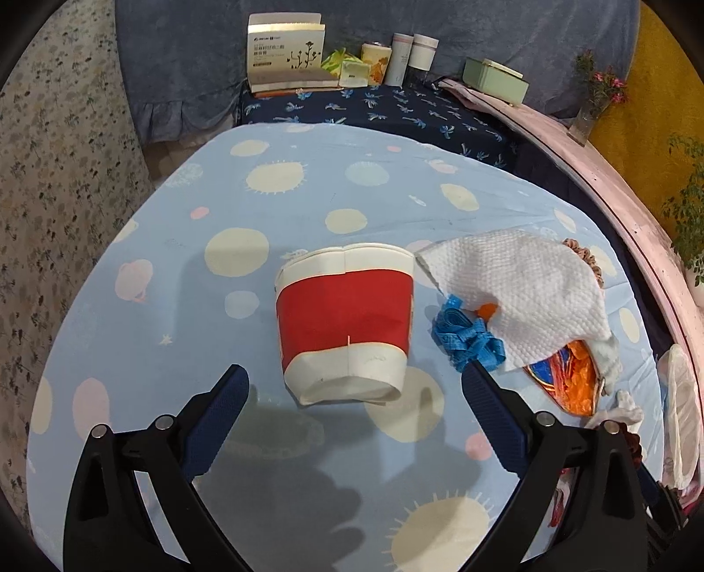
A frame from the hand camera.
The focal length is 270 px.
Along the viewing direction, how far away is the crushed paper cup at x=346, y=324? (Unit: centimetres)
12.4 cm

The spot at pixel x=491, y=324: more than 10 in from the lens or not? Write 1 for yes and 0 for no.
0

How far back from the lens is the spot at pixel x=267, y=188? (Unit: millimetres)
242 mm

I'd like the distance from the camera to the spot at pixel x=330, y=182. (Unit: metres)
0.253 m

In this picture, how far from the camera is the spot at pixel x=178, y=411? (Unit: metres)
0.120 m

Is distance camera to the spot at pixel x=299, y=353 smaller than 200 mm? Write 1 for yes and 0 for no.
1

